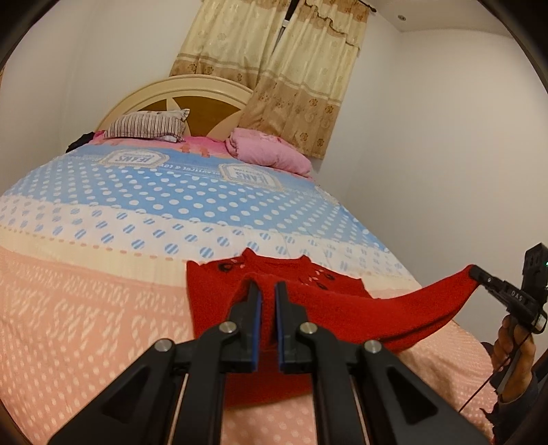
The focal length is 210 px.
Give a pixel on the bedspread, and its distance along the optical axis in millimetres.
(x=103, y=308), 224 mm

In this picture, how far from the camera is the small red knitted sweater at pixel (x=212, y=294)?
roughly 305 mm

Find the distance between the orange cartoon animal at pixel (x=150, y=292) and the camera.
The camera can't see the orange cartoon animal from here.

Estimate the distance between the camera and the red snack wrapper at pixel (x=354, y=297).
The camera can't see the red snack wrapper from here.

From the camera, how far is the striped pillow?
roughly 1108 mm

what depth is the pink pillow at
roughly 1239 mm

